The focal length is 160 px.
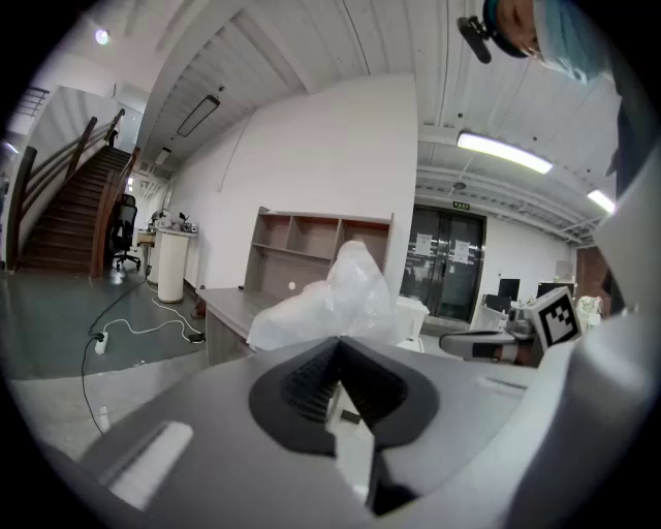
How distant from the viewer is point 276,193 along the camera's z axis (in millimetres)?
1141

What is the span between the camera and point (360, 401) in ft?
0.26

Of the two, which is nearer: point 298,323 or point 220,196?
point 298,323

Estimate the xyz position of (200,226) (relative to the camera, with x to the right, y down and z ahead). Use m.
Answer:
(-1.674, -0.442, 1.590)

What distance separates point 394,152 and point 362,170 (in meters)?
0.24

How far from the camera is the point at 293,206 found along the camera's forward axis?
3.481ft

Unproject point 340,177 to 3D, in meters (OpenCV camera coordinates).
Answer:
(0.046, -0.554, 0.943)

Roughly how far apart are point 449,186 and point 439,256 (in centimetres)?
140.9

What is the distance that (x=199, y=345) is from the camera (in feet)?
2.62

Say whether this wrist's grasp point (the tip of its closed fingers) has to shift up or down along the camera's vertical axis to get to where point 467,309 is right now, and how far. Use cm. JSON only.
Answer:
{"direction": "down", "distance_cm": 93.2}

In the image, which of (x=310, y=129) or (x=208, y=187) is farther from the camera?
(x=208, y=187)

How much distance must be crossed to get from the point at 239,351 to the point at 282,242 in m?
0.85

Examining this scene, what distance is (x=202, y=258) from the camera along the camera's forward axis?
1495mm

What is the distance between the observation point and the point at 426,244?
3.01 m

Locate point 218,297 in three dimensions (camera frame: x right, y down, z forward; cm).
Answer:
(-65.7, 20.3, 76.0)

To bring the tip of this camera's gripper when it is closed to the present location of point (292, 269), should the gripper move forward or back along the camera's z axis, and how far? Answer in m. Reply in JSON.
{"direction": "forward", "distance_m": 0.900}

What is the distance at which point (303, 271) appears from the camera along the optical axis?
0.98 metres

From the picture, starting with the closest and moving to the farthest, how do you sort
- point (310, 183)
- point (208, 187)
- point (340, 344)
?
point (340, 344) → point (310, 183) → point (208, 187)

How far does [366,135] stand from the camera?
2.938 feet

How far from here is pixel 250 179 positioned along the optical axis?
51.14 inches

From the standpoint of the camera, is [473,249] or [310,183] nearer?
[310,183]

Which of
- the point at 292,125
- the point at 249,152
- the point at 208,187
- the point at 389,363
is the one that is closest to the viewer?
the point at 389,363

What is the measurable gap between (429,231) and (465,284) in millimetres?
1345

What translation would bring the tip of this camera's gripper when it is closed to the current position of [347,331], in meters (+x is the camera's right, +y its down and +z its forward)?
(0.003, 0.000, 0.003)

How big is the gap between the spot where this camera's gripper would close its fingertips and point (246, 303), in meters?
0.86

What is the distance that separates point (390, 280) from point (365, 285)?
716 millimetres

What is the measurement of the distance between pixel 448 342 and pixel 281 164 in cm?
149.1
